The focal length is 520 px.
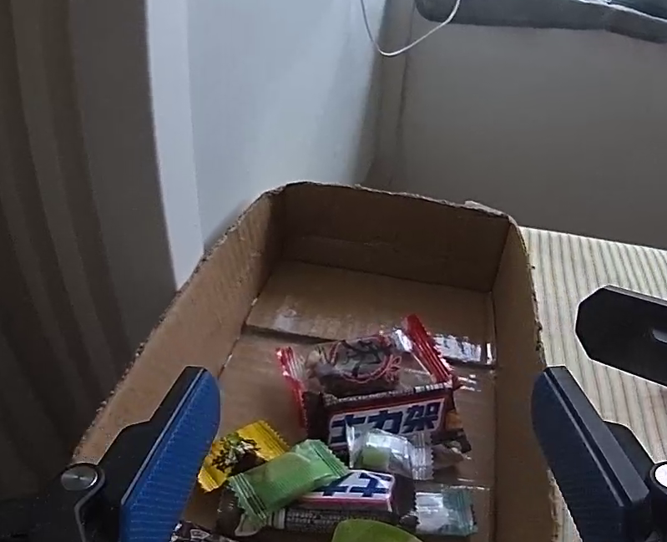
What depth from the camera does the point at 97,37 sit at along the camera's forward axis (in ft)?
0.57

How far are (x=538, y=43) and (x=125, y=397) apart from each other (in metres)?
0.75

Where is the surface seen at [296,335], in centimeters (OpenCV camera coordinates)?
(-2.2, 3.8, 30.5)

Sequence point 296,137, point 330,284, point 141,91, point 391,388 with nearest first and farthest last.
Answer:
point 141,91 < point 391,388 < point 330,284 < point 296,137

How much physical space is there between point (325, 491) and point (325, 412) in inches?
1.75

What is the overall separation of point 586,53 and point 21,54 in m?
0.76

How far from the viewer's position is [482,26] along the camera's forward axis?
69.9 cm

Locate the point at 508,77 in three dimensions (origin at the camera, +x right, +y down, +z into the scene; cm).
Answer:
(27.2, -30.2, 73.0)

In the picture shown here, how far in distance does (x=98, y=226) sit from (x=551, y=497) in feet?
0.75

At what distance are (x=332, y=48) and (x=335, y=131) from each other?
103mm

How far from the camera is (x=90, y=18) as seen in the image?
0.17 metres

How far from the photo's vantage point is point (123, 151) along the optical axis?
20.3cm

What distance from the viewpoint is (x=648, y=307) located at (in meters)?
0.11

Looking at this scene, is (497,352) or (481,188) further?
(481,188)

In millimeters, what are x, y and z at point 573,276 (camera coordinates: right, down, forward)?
(186, 6, 370)

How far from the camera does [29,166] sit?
0.23m

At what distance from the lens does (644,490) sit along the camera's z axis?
6.8cm

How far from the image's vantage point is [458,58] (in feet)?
2.42

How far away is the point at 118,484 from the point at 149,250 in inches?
6.61

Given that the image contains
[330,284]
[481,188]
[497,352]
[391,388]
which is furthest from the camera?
[481,188]

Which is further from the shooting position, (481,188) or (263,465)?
(481,188)

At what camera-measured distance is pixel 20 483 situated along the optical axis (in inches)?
12.06

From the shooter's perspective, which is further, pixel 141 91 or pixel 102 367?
pixel 102 367
